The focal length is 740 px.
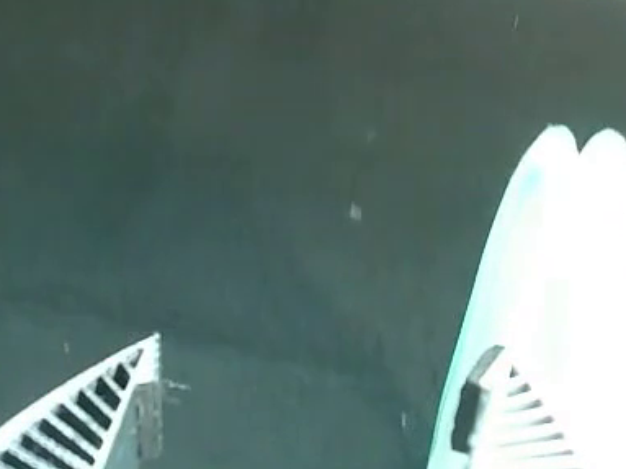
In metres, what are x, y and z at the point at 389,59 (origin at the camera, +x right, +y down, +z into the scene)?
(0.046, -0.106, 0.460)

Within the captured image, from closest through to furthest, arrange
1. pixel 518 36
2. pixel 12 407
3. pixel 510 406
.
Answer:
pixel 510 406 → pixel 12 407 → pixel 518 36

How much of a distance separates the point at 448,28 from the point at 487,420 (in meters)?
0.403

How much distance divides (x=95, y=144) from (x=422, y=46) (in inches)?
8.20

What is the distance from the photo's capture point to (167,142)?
41.5 centimetres

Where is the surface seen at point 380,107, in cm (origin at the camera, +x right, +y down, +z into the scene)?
(3.9, -7.4, 44.1)

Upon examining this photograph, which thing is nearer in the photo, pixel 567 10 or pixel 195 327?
pixel 195 327

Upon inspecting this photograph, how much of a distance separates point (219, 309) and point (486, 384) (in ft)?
0.852

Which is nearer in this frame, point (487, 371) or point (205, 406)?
point (487, 371)

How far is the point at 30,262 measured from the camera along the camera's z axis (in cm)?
37.2

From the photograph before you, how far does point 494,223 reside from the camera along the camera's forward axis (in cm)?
40.5

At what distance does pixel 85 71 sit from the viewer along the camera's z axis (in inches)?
17.12

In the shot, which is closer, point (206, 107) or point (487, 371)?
point (487, 371)

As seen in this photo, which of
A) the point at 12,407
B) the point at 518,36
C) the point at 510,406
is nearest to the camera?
the point at 510,406

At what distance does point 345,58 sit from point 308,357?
0.634ft

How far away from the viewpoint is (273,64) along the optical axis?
449 millimetres

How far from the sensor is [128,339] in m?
0.357

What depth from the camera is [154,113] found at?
1.389ft

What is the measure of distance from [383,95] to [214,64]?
10.2cm

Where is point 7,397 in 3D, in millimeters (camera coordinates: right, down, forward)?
(-145, 78, 337)

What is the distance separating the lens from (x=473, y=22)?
1.587 ft

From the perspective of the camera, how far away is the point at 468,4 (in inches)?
19.37

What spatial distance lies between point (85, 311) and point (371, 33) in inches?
9.71
